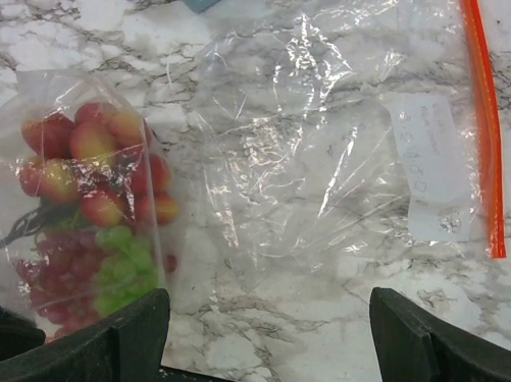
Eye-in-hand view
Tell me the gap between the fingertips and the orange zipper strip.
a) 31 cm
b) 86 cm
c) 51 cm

a

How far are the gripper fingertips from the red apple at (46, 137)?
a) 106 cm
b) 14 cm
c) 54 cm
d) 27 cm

d

